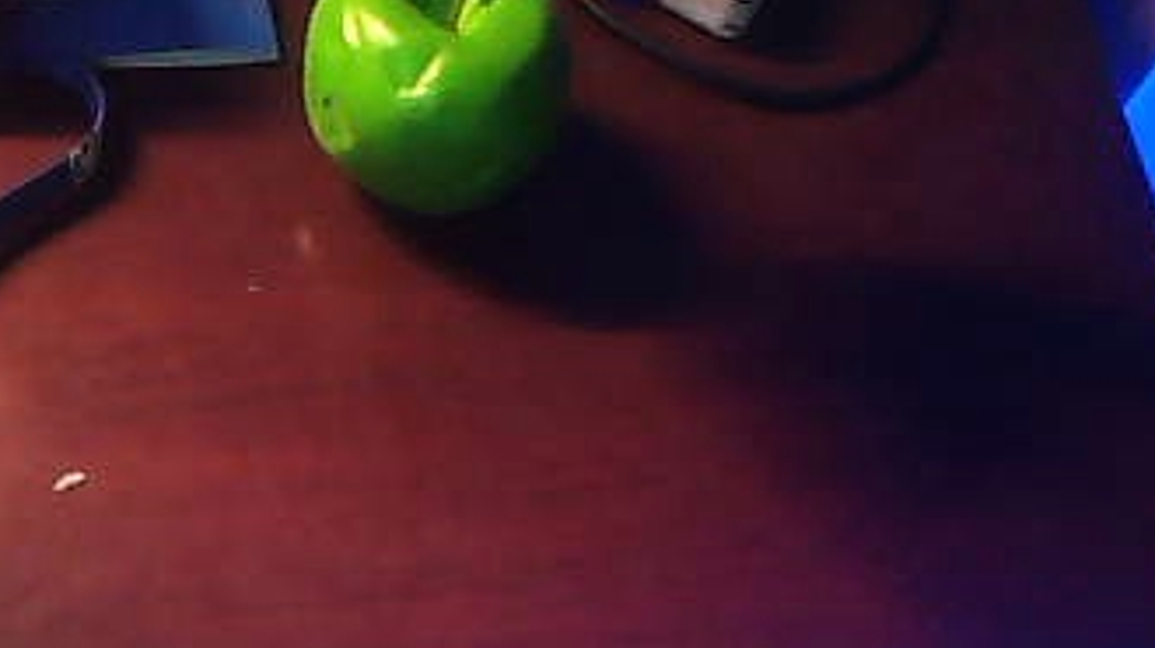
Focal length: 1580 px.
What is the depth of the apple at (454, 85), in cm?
45.6
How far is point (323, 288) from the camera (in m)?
0.487
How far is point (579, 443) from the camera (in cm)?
48.0
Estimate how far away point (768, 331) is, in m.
0.516
